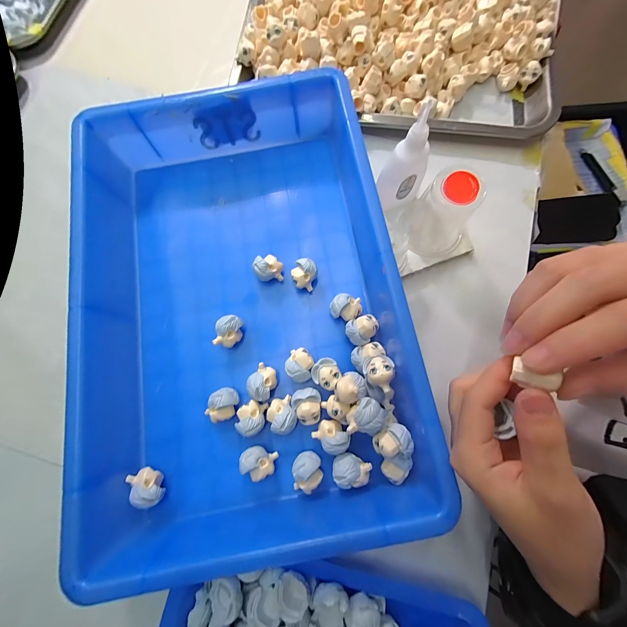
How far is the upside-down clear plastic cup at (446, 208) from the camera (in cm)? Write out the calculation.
Endpoints: (465, 169), (419, 256)
Real size ≈ 8.5 cm
Size in pixels = √((465 - 419)² + (256 - 169)²) = 98 px
Focal length ≈ 270 px
Depth = focal length × real size / size in pixels = 270 × 8.5 / 98 = 23.4 cm
